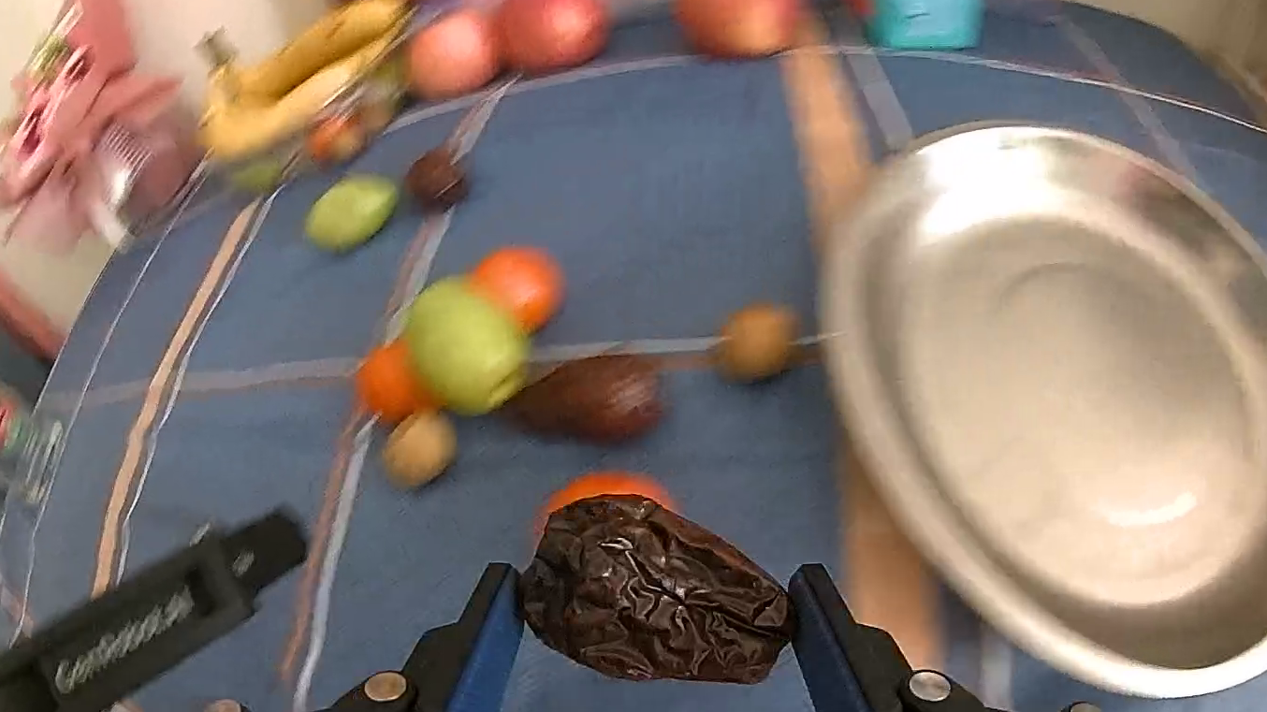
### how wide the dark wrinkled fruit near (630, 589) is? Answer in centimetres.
3.3 cm

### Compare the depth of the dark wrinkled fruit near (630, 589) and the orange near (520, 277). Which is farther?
The orange

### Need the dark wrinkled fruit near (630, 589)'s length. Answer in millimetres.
50 mm

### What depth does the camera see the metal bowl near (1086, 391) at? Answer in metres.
0.165 m

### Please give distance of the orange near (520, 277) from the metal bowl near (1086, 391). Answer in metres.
0.219 m

